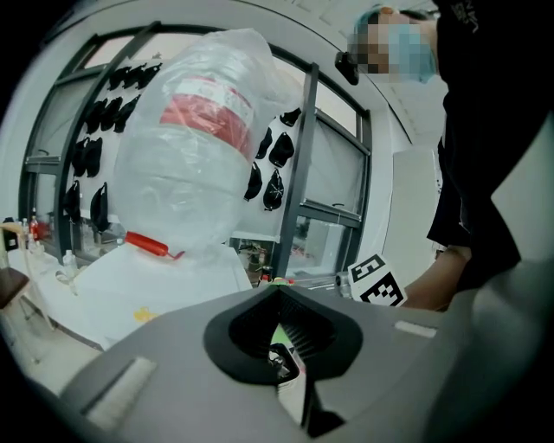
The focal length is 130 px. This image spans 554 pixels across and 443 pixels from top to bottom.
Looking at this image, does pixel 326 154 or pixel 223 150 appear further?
pixel 326 154

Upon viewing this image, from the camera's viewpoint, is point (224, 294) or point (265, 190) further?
point (265, 190)

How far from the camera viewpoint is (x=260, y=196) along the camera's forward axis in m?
0.85

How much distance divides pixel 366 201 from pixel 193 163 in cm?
152.2

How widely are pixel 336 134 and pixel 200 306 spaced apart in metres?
1.40

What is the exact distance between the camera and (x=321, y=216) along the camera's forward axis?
3.323 feet

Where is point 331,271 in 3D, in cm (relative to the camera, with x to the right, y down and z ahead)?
(58.3, 54.0, 129.4)

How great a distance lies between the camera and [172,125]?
0.12 m

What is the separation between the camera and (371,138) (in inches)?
47.59

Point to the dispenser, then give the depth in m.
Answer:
[164, 285], 0.145 m

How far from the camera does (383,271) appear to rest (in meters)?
0.13

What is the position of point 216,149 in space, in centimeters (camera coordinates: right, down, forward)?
(-8.4, -10.1, 16.0)

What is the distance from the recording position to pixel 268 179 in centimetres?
85.9

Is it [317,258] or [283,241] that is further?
[317,258]

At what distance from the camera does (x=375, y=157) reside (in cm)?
118.8

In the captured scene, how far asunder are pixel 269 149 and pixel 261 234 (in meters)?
0.59

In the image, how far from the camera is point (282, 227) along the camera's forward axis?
0.89 m

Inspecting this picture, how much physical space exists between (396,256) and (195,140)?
1444mm
